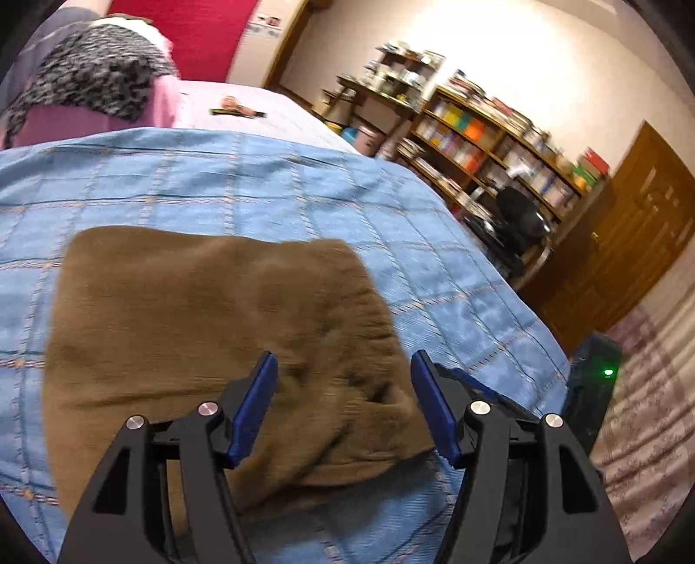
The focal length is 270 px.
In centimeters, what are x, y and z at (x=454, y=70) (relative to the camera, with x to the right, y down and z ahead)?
(108.9, -214.3, 183.8)

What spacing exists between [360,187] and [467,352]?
404mm

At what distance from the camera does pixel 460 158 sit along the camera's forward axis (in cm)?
196.0

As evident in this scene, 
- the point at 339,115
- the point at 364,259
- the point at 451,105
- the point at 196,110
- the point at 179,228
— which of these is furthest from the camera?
the point at 339,115

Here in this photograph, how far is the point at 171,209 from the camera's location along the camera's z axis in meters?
0.317

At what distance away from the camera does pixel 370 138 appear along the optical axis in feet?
8.350

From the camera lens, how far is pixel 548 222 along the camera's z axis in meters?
1.342

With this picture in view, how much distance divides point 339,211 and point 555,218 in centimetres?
180.4

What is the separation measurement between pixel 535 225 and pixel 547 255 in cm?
27.2

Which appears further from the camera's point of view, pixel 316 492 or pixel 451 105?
pixel 451 105

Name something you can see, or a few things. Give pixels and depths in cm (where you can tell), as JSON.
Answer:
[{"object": "brown fleece pants", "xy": [195, 312]}, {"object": "bookshelves", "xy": [491, 130], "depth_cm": 167.7}, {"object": "blue checked bedspread", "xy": [269, 182], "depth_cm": 44.7}]

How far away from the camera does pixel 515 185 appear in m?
1.611

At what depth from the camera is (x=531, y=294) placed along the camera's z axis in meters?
1.786

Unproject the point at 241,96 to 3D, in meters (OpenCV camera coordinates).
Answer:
(-0.771, -1.418, 1.515)

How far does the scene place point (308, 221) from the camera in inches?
16.88

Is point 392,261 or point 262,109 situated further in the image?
point 262,109

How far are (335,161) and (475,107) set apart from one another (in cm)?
192.1

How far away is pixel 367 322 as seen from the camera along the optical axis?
0.199 m
